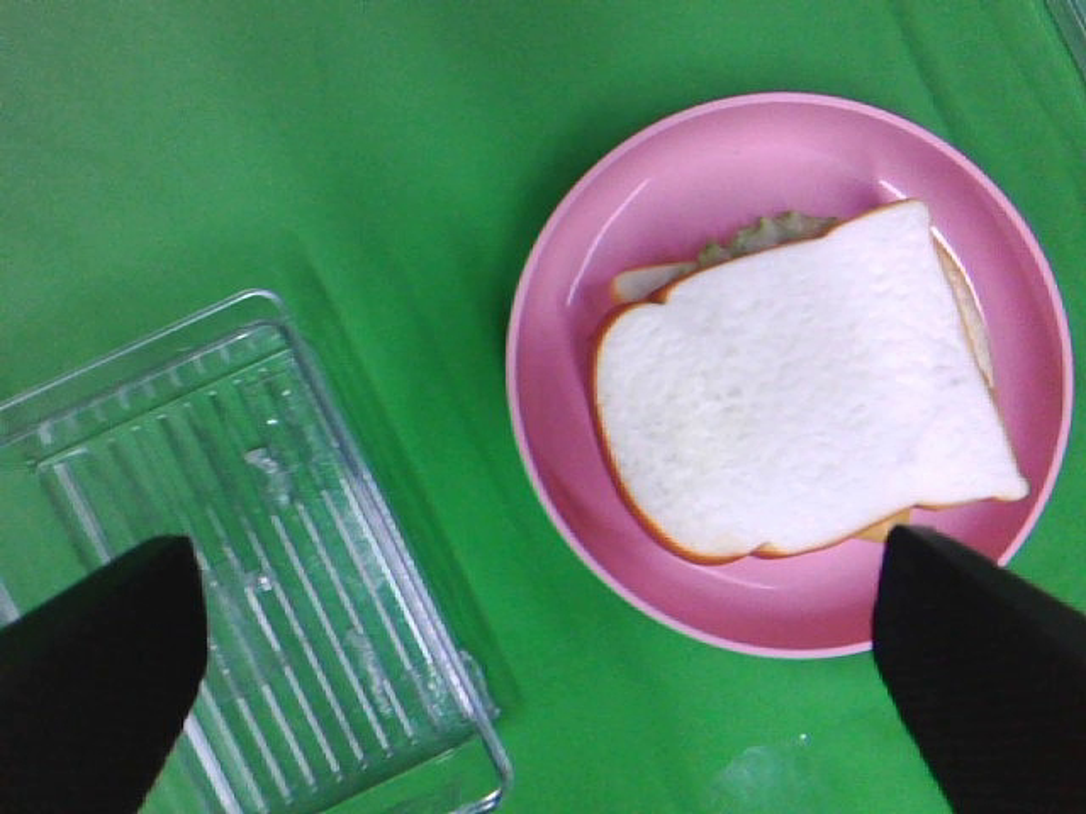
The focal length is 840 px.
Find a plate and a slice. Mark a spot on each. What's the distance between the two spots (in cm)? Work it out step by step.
Plate: pixel (725, 161), depth ≈ 32.9 cm
Slice: pixel (789, 372), depth ≈ 30.3 cm
Gap across the image ≈ 8.4 cm
Depth gap = 32.9 - 30.3 = 2.6 cm
Total distance = sqrt(gap across the image^2 + depth gap^2) = sqrt(8.4^2 + 2.6^2) = 8.8 cm
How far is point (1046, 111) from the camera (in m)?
0.342
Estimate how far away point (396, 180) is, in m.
0.336
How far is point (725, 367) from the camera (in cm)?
30.6
